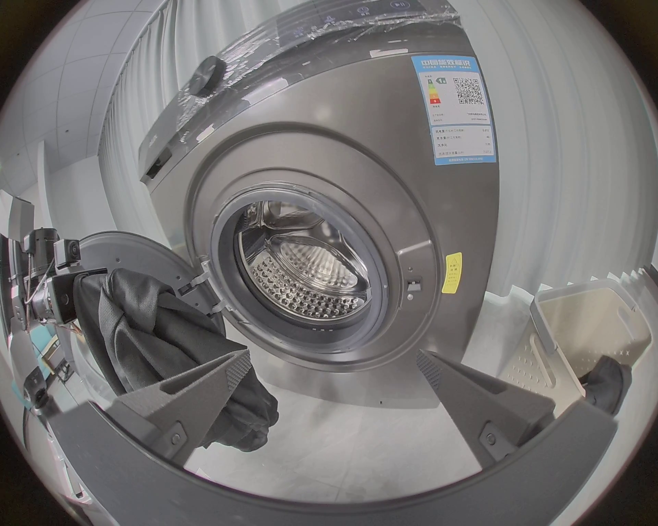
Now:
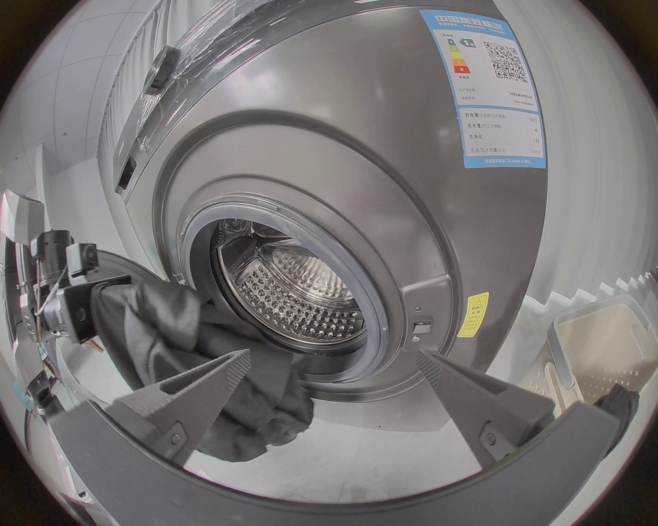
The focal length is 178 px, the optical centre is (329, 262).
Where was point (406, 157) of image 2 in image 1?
[396, 158]
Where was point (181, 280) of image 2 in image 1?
[205, 261]
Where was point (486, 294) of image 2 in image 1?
[460, 254]
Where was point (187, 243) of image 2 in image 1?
[220, 224]
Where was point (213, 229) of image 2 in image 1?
[240, 215]
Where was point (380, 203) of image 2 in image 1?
[380, 188]
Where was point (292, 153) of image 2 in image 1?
[319, 154]
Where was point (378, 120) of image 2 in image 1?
[379, 134]
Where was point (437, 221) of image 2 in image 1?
[418, 200]
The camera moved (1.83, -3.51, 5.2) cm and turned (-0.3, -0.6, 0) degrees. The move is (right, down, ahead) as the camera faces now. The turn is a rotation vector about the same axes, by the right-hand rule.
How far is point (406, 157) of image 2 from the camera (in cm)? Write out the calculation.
Match in image 1: (396, 158)
Lens distortion: too large to triangulate
Estimated depth ~ 9.1 cm
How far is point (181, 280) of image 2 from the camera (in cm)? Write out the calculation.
Match in image 1: (205, 261)
Lens distortion: too large to triangulate
Estimated depth ~ 27.2 cm
